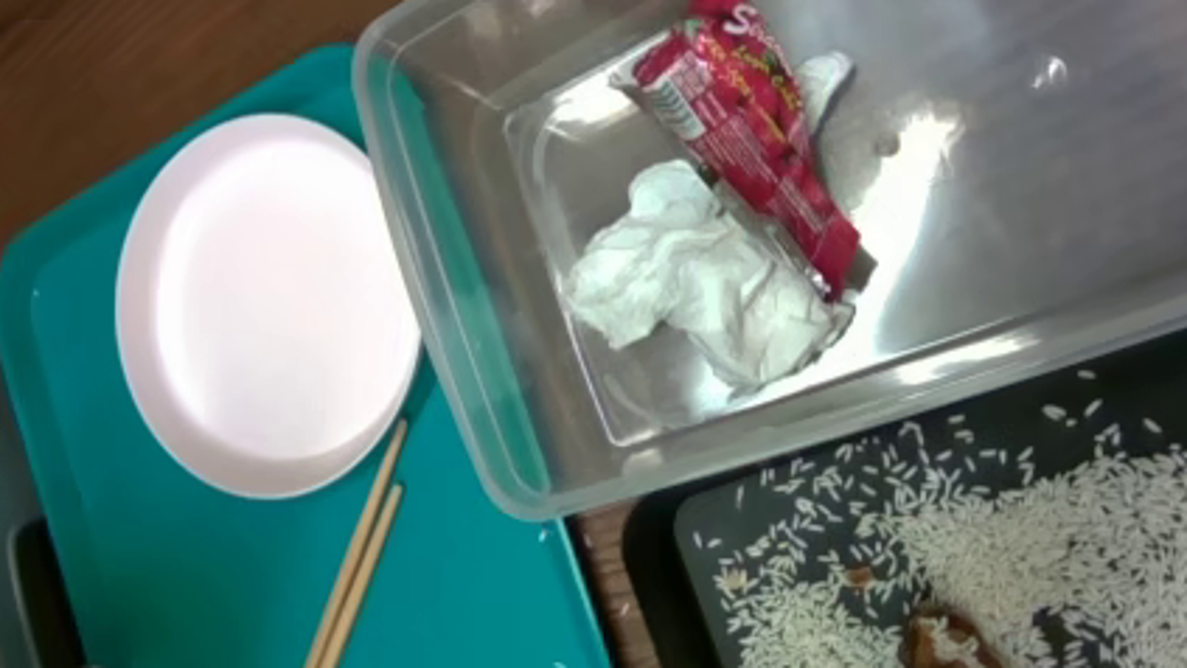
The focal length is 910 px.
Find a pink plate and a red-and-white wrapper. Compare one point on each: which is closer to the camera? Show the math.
Pink plate: at (270, 307), depth ≈ 46.4 cm
Red-and-white wrapper: at (747, 122), depth ≈ 34.6 cm
Comparison: 34.6 < 46.4
Closer: red-and-white wrapper
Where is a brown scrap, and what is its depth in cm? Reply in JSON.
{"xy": [955, 666], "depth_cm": 32.9}
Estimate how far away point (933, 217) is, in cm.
34.1
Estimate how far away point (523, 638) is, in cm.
41.7
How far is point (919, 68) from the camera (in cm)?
34.1
